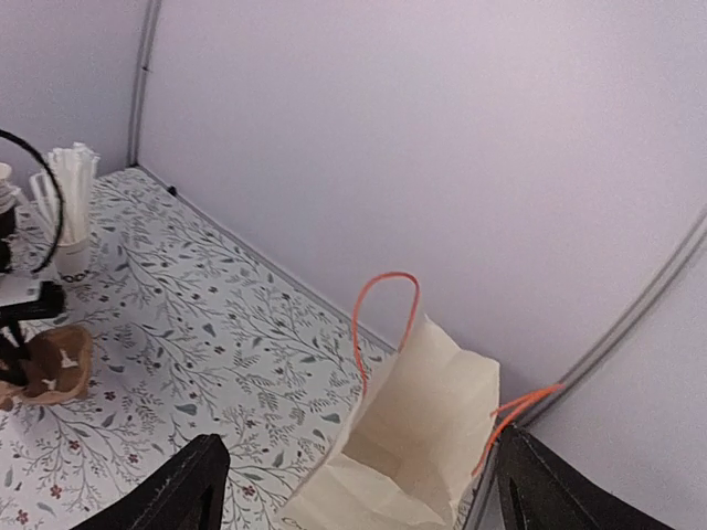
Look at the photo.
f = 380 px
<question>What's the depth to the spot at 124,62? A rough figure will do. Reply in plain English.</question>
<answer>Depth: 737 mm.</answer>
<question>What depth does the camera see the spot at 660,454 at? A rough figure will do. Reply in plain English.</question>
<answer>It's roughly 275 mm from the lens.</answer>
<question>Tell me how far into the scene the spot at 436,125 sits, measured from the camera. A rough figure will do. Reply in plain English.</question>
<answer>It's roughly 543 mm from the lens.</answer>
<question>The spot at 425,20 is less than 690 mm from camera, true? True or false?</question>
<answer>true</answer>
<question>distance from the spot at 282,207 to the spot at 436,125? A rough figure will do. Reply in plain English.</question>
<answer>It's about 354 mm.</answer>
<question>camera to the spot at 282,207 longer than camera to the spot at 98,173? True or false?</question>
<answer>false</answer>
